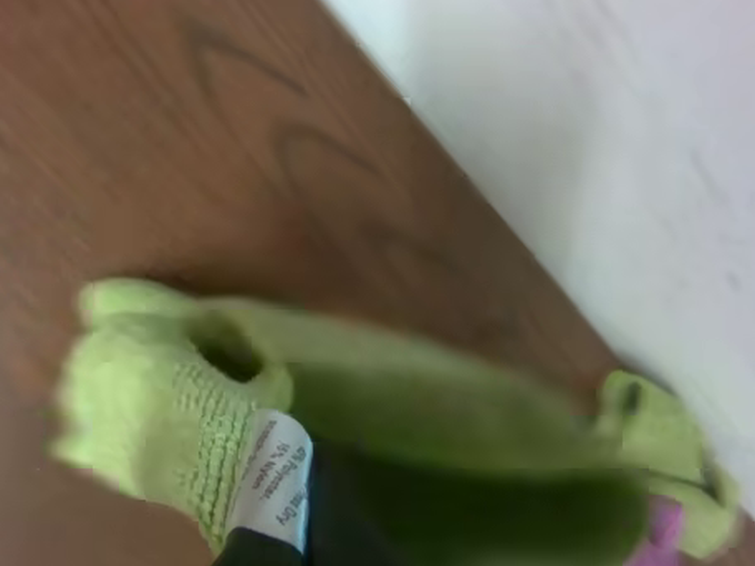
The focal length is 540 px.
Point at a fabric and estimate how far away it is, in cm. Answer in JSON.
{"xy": [644, 422], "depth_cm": 47.1}
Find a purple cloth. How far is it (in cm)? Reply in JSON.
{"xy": [666, 510], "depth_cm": 45.7}
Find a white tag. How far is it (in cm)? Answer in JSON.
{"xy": [269, 505], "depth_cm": 6.9}
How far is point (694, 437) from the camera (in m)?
0.488
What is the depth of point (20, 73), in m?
0.333
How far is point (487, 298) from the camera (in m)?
0.468
